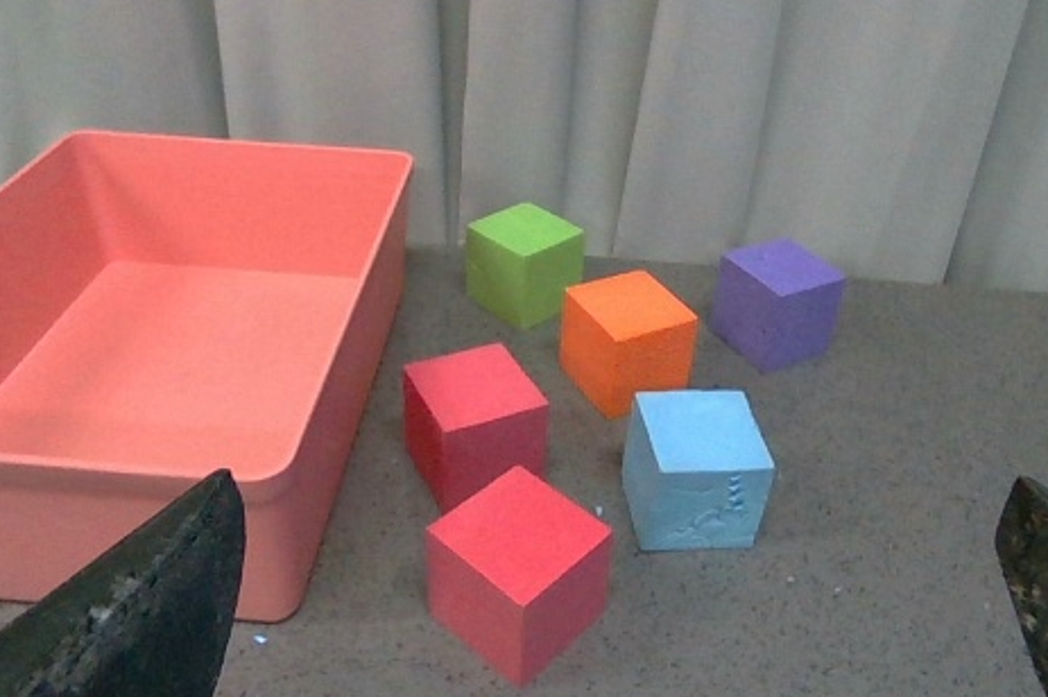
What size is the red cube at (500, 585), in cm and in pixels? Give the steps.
Actual size ≈ 7.9 cm
Endpoints: (454, 632), (579, 507)
Size in the image = √((579 − 454)² + (632 − 507)²) = 177 px
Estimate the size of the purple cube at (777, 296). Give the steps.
Actual size ≈ 9.1 cm
Endpoints: (764, 370), (788, 241)
Size in the image = √((788 − 764)² + (370 − 241)²) = 131 px
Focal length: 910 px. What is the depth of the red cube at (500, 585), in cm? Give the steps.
Depth = focal length × actual size / size in the image = 910 × 7.9 / 177 = 40.6 cm
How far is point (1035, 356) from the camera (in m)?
0.65
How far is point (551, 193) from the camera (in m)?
0.70
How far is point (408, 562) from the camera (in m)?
0.45
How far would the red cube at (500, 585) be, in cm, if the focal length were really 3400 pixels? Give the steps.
Depth = focal length × actual size / size in the image = 3400 × 7.9 / 177 = 151.8 cm
